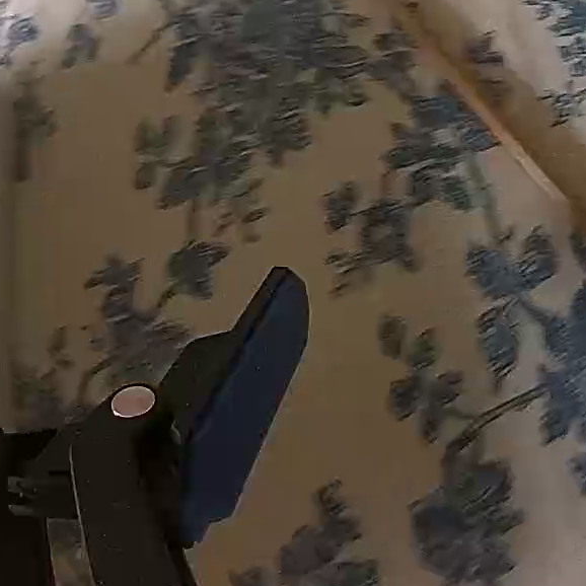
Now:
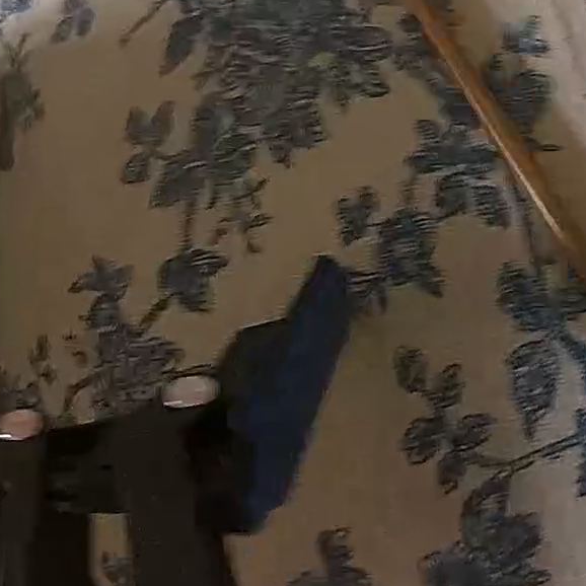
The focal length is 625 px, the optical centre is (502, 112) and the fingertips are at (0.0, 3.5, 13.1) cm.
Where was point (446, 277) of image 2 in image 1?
[419, 255]
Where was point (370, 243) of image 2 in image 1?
[353, 229]
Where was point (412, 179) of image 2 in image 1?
[388, 173]
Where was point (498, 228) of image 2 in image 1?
[462, 212]
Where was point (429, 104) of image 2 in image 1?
[401, 110]
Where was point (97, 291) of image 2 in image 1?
[111, 285]
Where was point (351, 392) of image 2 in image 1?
[339, 358]
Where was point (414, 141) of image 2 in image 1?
[389, 141]
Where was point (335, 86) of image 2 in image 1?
[319, 98]
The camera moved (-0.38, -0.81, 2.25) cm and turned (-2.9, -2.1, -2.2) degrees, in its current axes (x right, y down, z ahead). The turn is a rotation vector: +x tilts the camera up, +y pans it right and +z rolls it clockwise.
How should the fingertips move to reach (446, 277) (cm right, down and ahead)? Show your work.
Match in image 1: (419, 255)
Lens distortion: small
With the camera's turn undone = (419, 255) rotated by (2.9, 2.1, 2.2) degrees = (438, 219)
Shift in y = 219 − 277 = -58 px
Pixels from centre = 219 − 112 = 107 px
Depth = (focal length × move down − pixels from centre × move ahead) / shift = (625 × (-0.81) − 107 × 2.25) / (-58) = (-506.25 − 240.75) / (-58) = -747 / (-58) = 12.9 cm
Right of the camera = (x − centre x) × depth / focal length = (446 − 502) × 12.9 / 625 = -1.2 cm
Down from the camera = (y − centre y) × depth / focal length = (277 − 112) × 12.9 / 625 = 3.4 cm
Offset = (right, down, depth) − fingertips = (-1.2, 3.4, 12.9) − (0.0, 3.5, 13.1) = (-1.2, -0.1, -0.2) cm
Is that point where the fingertips would close? yes
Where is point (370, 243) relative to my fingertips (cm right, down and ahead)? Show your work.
Match in image 1: (353, 229)
Lens distortion: small
With the camera's turn undone = (353, 229) rotated by (2.9, 2.1, 2.2) degrees = (374, 190)
Shift in y = 190 − 243 = -53 px
Pixels from centre = 190 − 112 = 78 px
Depth = (focal length × move down − pixels from centre × move ahead) / shift = (625 × (-0.81) − 78 × 2.25) / (-53) = (-506.25 − 175.5) / (-53) = -681.75 / (-53) = 12.9 cm
Right of the camera = (x − centre x) × depth / focal length = (370 − 502) × 12.9 / 625 = -2.7 cm
Down from the camera = (y − centre y) × depth / focal length = (243 − 112) × 12.9 / 625 = 2.7 cm
Offset = (right, down, depth) − fingertips = (-2.7, 2.7, 12.9) − (0.0, 3.5, 13.1) = (-2.7, -0.8, -0.2) cm
Is that point where the fingertips would close? maybe
